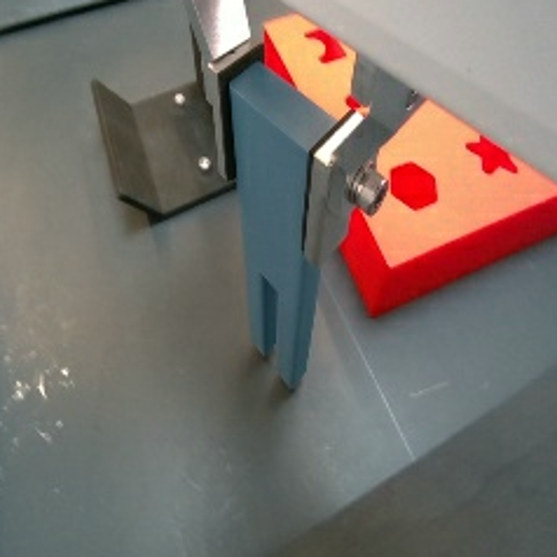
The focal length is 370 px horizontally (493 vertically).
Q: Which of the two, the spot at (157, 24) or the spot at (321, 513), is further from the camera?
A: The spot at (157, 24).
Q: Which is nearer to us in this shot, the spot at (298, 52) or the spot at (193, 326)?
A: The spot at (193, 326).
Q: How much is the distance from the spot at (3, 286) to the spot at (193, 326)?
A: 15.3 centimetres.
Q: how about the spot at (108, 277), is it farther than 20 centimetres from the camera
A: Yes.
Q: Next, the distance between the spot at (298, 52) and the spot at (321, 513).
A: 27.7 centimetres.
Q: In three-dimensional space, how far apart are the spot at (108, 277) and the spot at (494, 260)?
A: 30.3 centimetres.
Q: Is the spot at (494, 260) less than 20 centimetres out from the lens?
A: No.
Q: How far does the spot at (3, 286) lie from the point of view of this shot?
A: 27.1 centimetres.
